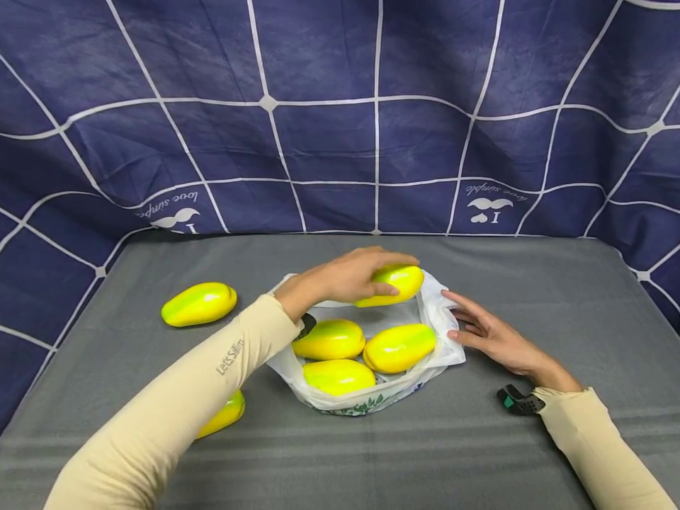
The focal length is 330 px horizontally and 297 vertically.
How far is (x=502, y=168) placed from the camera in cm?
53.4

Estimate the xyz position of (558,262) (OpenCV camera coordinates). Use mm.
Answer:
(439, 16, 626)

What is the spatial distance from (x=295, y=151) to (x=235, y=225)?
9.29 inches

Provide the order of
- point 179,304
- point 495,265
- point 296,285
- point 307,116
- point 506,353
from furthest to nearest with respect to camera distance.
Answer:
1. point 495,265
2. point 179,304
3. point 307,116
4. point 506,353
5. point 296,285

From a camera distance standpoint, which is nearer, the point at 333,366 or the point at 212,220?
the point at 333,366

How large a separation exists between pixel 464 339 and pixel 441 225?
0.298 meters

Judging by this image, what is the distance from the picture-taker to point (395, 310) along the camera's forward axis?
0.566 m

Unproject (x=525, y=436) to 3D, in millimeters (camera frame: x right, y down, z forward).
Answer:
(253, 277, 428)

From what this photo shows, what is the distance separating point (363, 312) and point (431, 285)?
13.1 cm

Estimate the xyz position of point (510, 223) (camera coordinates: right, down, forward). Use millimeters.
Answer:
(359, -74, 661)

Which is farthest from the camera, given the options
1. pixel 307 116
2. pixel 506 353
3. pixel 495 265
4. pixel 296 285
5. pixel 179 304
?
pixel 495 265

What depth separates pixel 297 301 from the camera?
33.3 cm

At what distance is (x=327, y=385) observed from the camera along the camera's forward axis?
17.09 inches

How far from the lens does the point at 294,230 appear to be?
0.703 metres

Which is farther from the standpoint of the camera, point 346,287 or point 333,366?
point 333,366

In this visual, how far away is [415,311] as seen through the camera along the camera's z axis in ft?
1.833

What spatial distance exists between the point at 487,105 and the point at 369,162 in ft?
0.633

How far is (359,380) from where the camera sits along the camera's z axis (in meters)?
0.435

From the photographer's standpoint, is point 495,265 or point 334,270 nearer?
point 334,270

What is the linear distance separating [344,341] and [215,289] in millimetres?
228

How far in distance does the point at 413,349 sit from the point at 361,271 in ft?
0.616

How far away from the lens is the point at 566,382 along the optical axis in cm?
39.0

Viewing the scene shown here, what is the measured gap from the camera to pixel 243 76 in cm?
42.3
